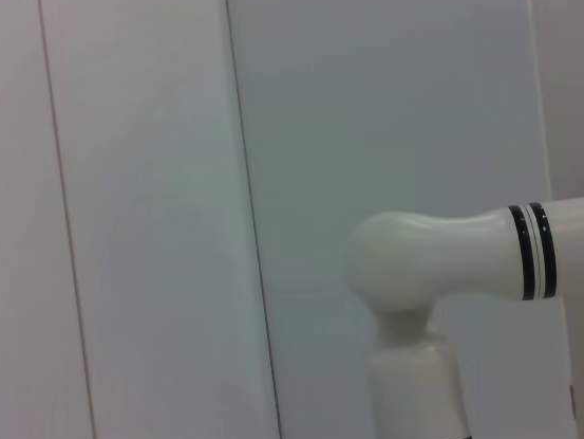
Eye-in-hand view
What is the depth value of the spot at pixel (19,426)? Round it.
Answer:
0.47 metres
the depth at the spot at pixel (44,404)? Round it.
Answer:
0.49 metres
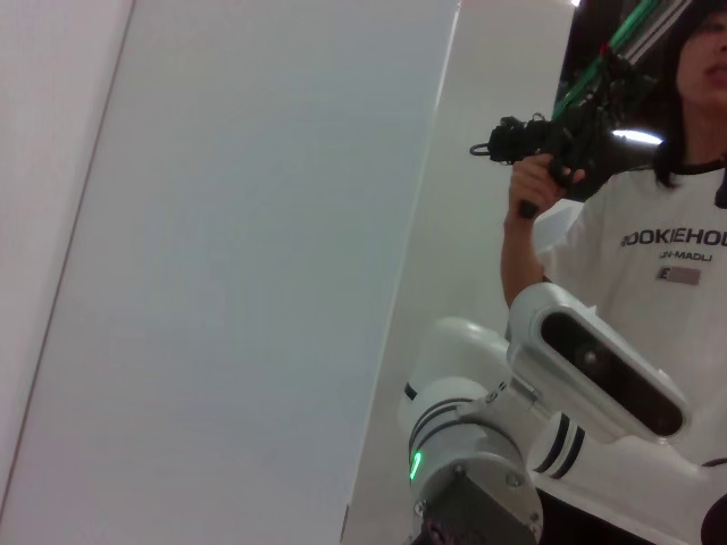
What is the depth value of the spot at pixel (329,303)? Round it.
Answer:
0.82 metres
the depth at the spot at pixel (382,239)? Round it.
Answer:
0.83 metres
